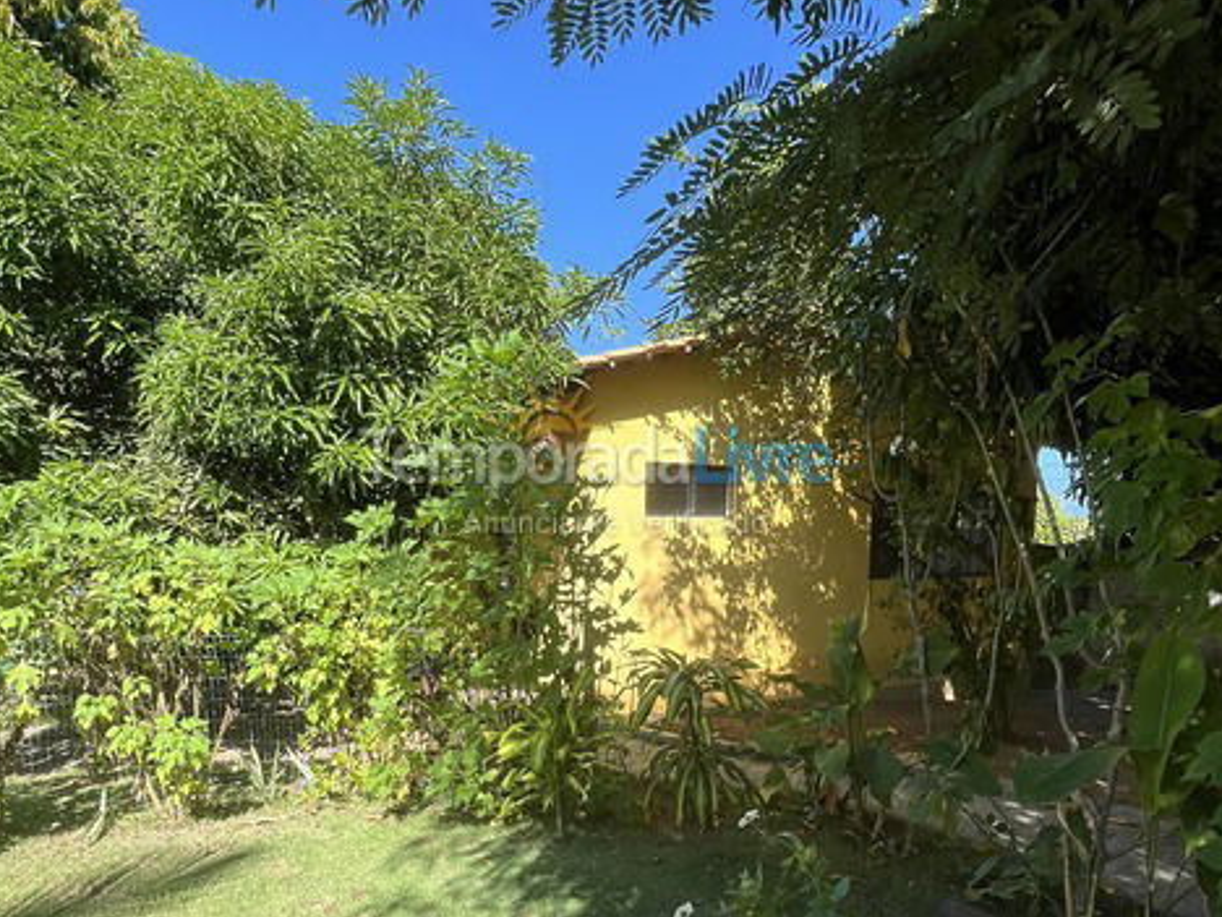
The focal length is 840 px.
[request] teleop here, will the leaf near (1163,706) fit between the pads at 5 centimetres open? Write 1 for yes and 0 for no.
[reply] 0
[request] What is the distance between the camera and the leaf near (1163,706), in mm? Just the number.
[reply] 1230
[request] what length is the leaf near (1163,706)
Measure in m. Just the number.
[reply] 0.252
